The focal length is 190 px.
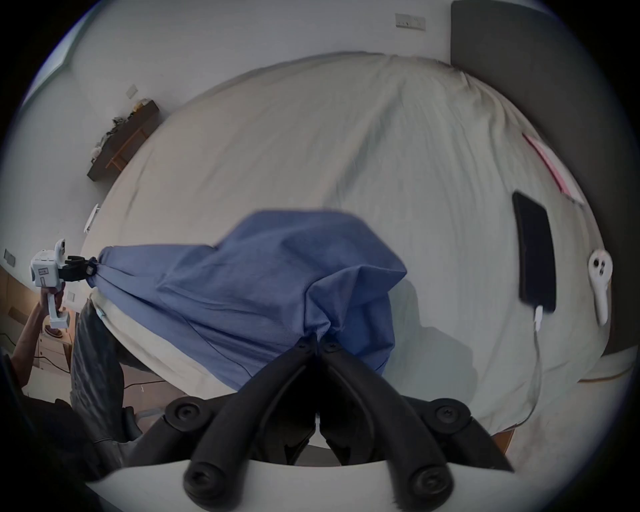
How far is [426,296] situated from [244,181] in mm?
275

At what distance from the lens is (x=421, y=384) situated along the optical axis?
0.400 feet

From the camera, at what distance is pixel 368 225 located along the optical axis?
0.618 ft

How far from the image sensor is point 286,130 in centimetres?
29.7

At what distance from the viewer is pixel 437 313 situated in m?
0.143

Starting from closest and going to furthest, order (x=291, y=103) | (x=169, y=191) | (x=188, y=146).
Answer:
(x=169, y=191) → (x=291, y=103) → (x=188, y=146)

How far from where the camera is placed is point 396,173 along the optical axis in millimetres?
211

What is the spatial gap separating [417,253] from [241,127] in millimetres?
445

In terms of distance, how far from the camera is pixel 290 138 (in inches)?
11.06

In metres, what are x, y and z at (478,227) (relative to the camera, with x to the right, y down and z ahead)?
(0.179, -0.033, 0.164)

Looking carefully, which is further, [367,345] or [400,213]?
[400,213]

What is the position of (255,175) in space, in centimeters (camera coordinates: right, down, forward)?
(-9.6, -11.9, 25.4)

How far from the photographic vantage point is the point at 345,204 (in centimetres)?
20.4

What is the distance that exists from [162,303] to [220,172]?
0.762 feet

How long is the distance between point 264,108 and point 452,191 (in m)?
0.468

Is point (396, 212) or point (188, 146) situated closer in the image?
point (396, 212)

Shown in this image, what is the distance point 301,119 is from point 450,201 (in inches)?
12.03

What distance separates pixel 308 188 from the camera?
0.732 feet

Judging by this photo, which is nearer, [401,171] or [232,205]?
[401,171]

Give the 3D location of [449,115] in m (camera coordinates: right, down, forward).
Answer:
(0.270, -0.294, 0.259)

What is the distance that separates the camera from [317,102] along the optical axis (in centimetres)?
33.6

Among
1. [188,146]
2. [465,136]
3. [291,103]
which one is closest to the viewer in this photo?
[465,136]

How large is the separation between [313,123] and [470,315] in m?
0.369
